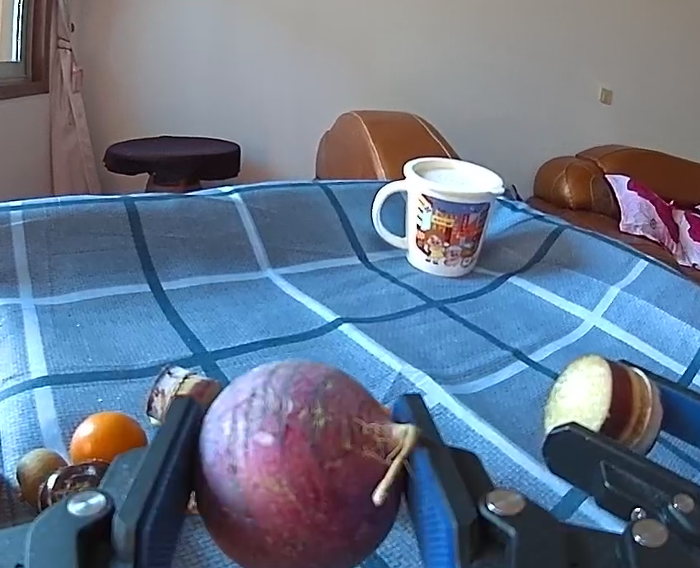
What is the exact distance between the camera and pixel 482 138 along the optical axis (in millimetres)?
2593

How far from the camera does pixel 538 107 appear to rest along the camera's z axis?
2.545 metres

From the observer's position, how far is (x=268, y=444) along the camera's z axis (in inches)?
3.56

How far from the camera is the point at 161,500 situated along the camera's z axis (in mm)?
79

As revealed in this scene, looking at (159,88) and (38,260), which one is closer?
(38,260)

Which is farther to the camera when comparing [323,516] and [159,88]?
[159,88]

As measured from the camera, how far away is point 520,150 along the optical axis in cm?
264.3

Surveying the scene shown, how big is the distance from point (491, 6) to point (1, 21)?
2.402 meters

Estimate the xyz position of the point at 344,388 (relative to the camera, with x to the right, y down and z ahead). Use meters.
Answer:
(-0.001, 0.022, 0.104)

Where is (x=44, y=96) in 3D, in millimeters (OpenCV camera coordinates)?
(-1388, -874, 1899)

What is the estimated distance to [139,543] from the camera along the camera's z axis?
0.068 m

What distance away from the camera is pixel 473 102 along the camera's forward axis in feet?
8.228

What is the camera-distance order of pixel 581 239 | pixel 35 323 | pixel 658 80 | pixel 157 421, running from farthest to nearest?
pixel 658 80 > pixel 581 239 > pixel 35 323 > pixel 157 421

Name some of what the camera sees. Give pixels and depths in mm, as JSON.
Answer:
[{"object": "purple fruit", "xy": [299, 469], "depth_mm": 88}]

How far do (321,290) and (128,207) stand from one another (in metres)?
0.187

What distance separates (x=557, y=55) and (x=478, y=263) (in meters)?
2.502

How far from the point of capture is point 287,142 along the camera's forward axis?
2495 mm

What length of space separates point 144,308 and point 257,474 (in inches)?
11.83
